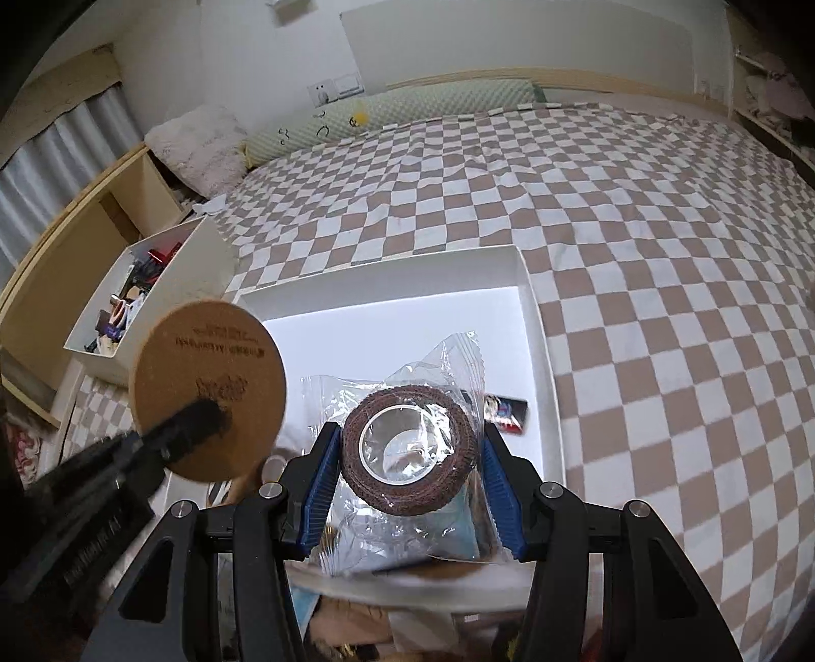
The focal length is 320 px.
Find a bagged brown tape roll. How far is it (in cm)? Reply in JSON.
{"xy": [414, 479], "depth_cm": 9.7}
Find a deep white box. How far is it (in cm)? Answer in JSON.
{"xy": [202, 267], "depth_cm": 38.4}
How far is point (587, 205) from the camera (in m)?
0.334
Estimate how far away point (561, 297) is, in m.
0.271
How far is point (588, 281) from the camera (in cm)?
27.3
